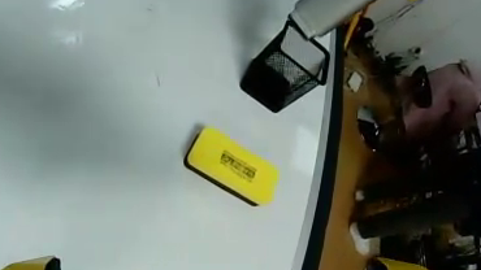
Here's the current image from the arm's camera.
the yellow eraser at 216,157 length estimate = 0.109 m
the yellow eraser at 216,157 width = 0.054 m
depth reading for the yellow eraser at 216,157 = 0.301 m
